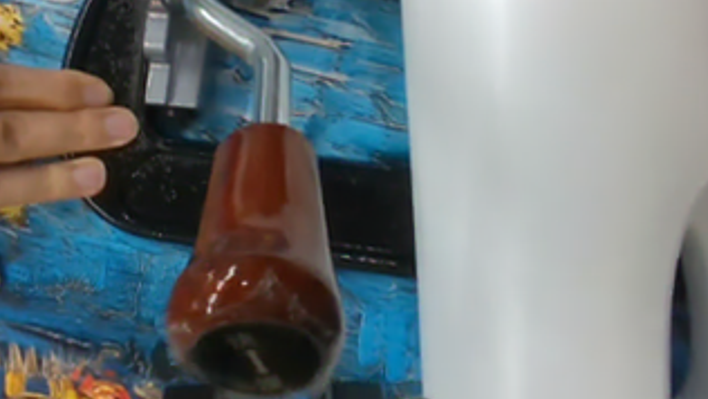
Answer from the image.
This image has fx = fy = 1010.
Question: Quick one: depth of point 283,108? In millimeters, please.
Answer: 294 mm

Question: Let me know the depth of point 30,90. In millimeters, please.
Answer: 404 mm

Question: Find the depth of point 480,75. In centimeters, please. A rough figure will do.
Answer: 33 cm

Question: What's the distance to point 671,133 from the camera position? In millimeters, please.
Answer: 326 mm

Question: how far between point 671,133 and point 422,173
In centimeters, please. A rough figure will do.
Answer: 8 cm

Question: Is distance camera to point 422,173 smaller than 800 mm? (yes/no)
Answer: Yes

